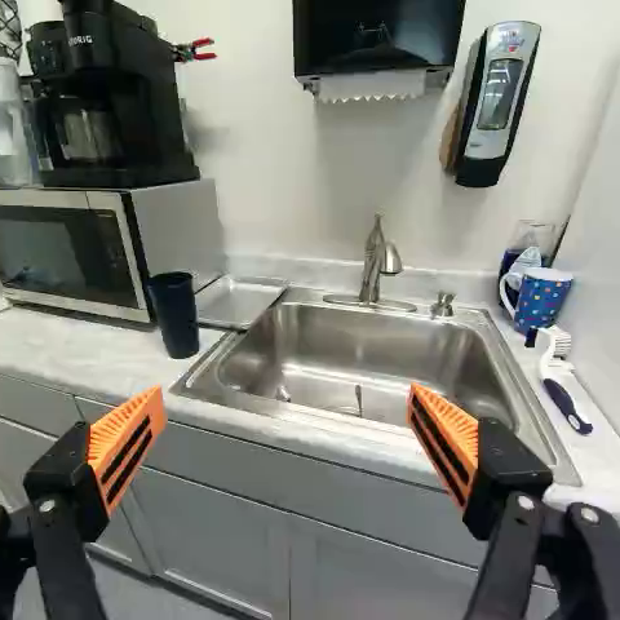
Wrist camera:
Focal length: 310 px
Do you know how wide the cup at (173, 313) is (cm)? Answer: Around 7.8 centimetres across.
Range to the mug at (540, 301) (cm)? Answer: Depth: 66.8 centimetres.
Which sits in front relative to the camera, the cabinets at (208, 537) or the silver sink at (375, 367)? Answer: That would be the cabinets.
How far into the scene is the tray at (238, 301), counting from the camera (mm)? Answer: The depth is 883 millimetres.
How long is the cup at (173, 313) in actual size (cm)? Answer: Maybe 18.0 centimetres.
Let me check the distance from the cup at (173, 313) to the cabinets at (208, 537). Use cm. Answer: 51.9 centimetres or so.
